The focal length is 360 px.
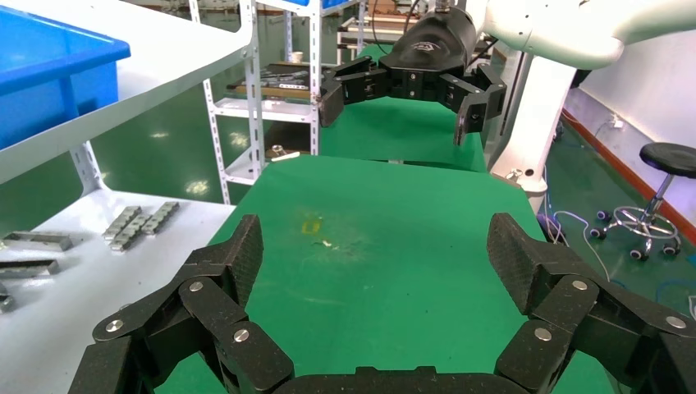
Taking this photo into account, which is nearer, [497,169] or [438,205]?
[438,205]

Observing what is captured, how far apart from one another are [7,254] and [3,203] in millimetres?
1630

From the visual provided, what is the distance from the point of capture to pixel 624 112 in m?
2.379

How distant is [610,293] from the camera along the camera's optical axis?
0.101 meters

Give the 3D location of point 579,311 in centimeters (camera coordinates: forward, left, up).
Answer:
(9.2, -6.0, -2.9)

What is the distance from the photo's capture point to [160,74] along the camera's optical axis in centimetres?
43.2

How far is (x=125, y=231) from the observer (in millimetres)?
648

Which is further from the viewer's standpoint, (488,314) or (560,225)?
(560,225)

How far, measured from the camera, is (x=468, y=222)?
24.67 inches

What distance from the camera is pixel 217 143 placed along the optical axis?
1275mm

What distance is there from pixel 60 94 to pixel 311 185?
43.7 cm

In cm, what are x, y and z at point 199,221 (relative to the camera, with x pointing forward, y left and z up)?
(70.8, 29.7, -3.9)

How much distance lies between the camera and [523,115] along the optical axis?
132.1 centimetres

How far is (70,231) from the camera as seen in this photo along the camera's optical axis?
639 mm

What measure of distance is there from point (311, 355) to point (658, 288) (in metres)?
1.799

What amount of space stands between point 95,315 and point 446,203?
589 millimetres

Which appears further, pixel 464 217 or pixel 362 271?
pixel 464 217

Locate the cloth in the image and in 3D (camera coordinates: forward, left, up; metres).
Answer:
[386, 246], at (0.566, -0.060, -0.072)
